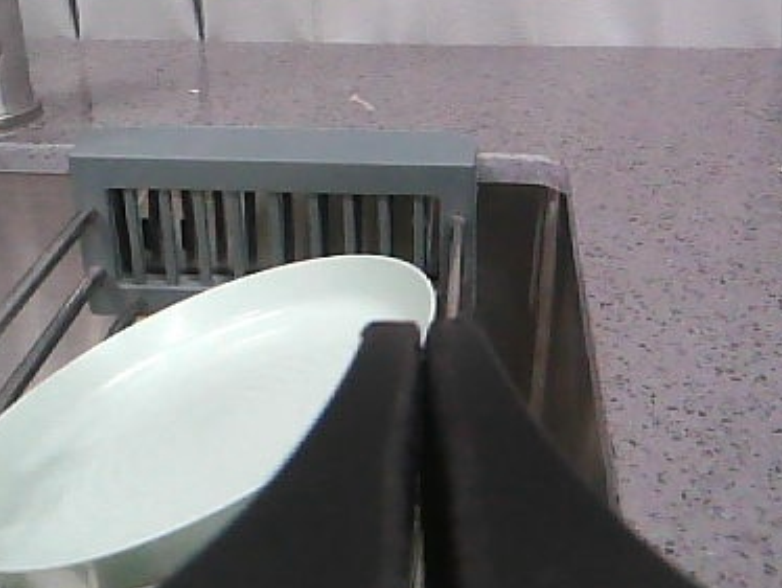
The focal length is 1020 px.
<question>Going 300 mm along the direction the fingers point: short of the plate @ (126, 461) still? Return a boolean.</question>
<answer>false</answer>
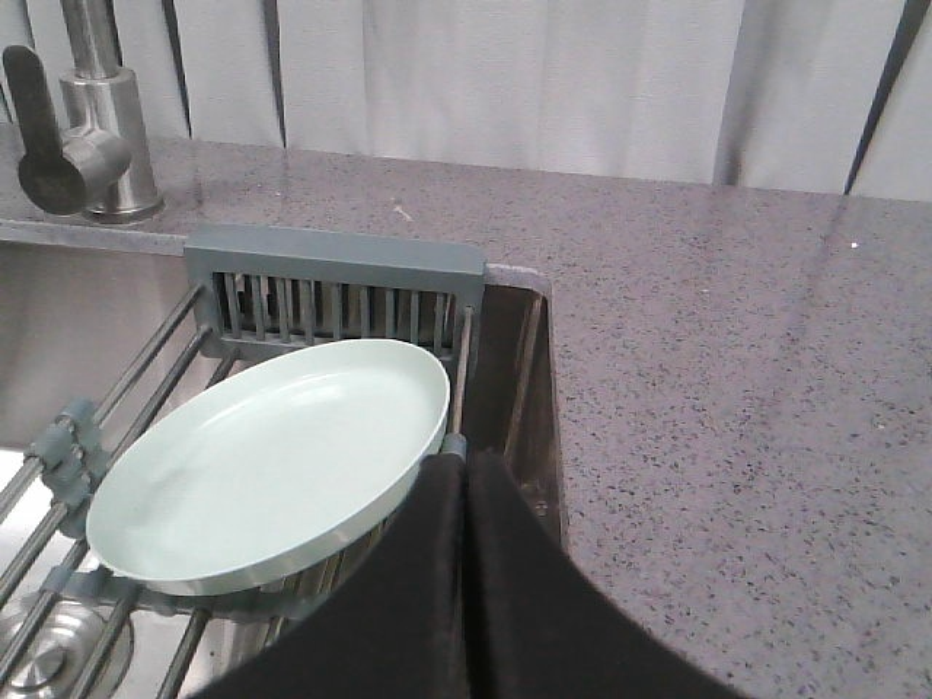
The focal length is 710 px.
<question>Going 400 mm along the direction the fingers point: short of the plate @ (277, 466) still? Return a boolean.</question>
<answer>false</answer>
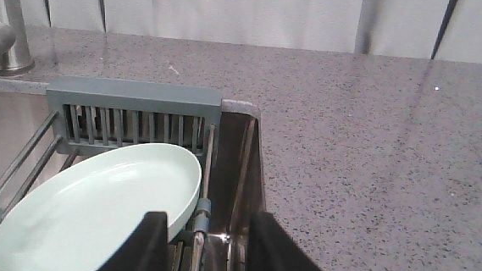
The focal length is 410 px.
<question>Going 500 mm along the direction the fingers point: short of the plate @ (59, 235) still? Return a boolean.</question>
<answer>false</answer>
